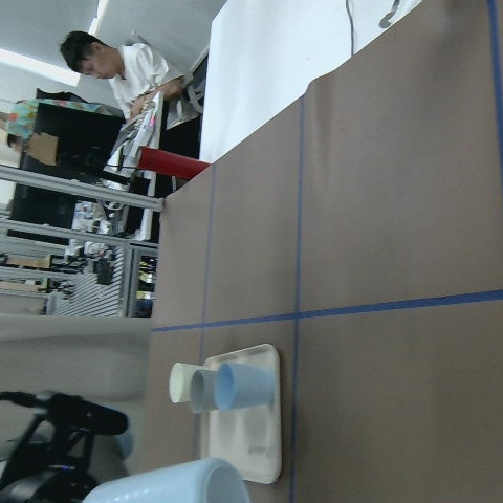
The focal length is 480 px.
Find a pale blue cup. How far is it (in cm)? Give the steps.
Pixel: (241, 385)
Edges: (215, 386), (274, 386)
Size in pixels = 274 - 215 = 59 px
Actual size ≈ 9.8 cm
Distance = focal length · actual size / size in pixels = 480 · 9.8 / 59 = 79.7 cm
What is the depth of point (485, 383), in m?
0.483
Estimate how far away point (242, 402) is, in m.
0.767
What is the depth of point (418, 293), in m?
0.576
